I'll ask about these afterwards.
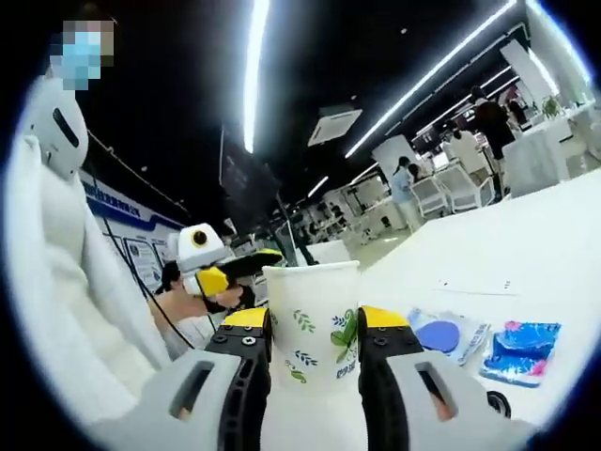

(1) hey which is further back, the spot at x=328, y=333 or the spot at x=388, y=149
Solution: spot at x=388, y=149
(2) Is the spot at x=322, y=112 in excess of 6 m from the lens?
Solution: no
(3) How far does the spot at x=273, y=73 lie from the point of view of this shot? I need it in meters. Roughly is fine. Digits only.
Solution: 1.8
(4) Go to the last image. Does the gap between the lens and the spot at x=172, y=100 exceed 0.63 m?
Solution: yes
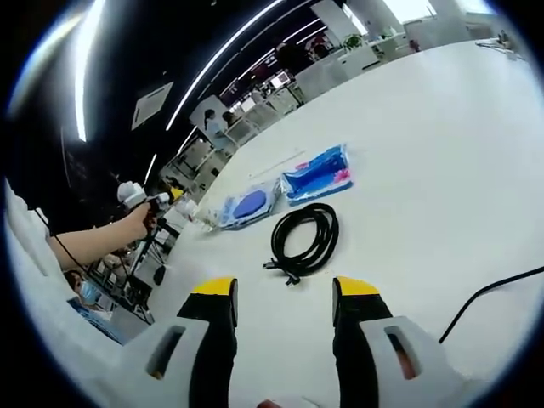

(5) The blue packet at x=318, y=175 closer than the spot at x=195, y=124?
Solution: yes
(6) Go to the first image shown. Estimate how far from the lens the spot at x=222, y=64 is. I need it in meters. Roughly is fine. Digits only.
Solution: 1.4
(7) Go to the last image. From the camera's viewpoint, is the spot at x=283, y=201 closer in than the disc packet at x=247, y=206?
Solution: yes
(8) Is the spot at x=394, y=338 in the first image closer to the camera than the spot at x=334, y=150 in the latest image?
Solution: yes
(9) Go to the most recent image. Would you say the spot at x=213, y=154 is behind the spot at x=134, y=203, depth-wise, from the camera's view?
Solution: yes
